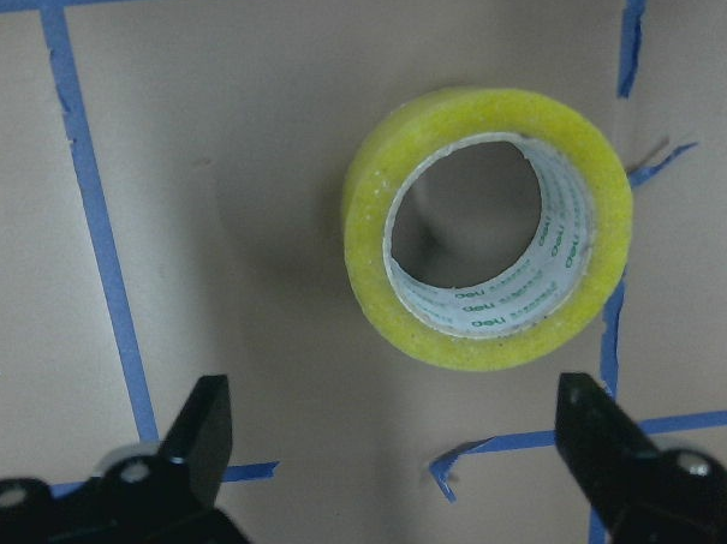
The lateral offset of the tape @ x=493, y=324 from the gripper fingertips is 4.6 cm to the right.
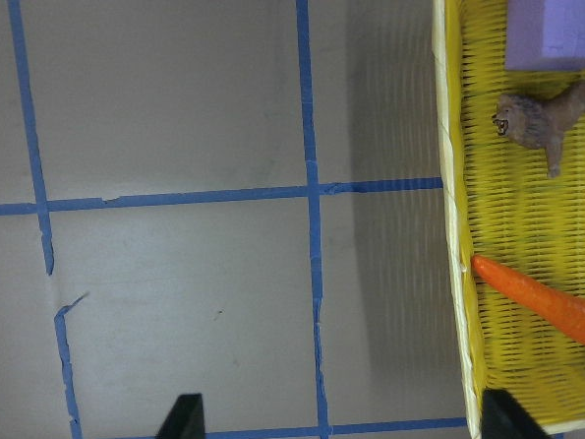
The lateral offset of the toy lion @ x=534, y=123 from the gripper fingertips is 16.8 cm to the right.
